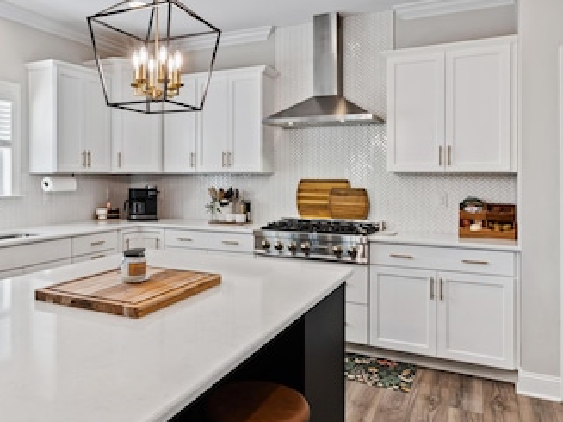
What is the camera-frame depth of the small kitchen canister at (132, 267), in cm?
207.4
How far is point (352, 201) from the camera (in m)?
4.512
